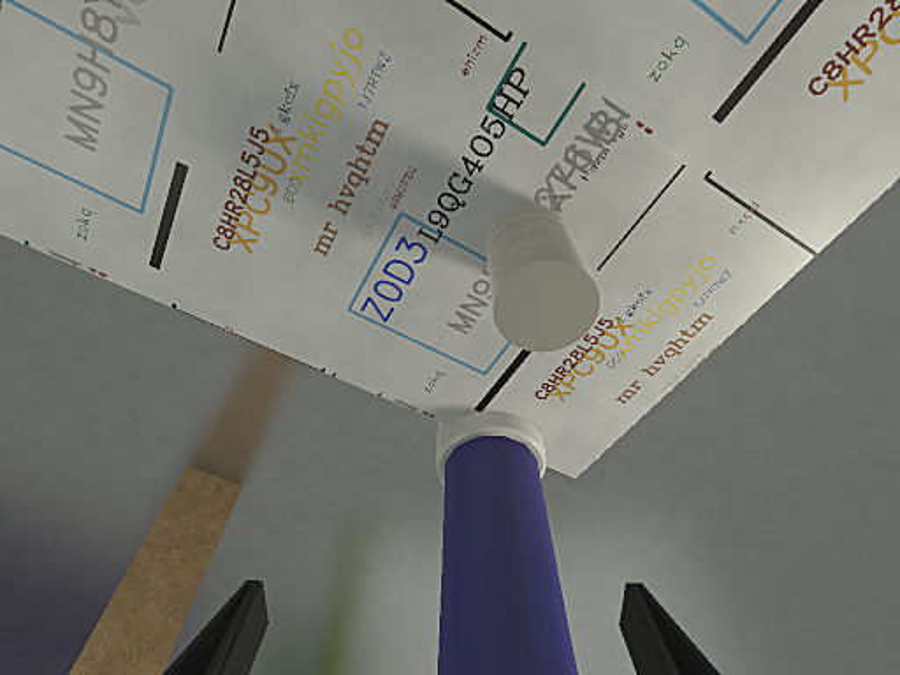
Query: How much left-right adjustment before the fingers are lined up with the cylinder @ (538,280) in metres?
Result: right by 0.046 metres
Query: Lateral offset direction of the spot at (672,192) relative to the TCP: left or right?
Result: right
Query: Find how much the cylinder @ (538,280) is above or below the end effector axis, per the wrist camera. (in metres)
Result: up by 0.043 metres
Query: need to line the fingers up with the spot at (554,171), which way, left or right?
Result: right
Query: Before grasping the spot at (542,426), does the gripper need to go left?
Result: nope
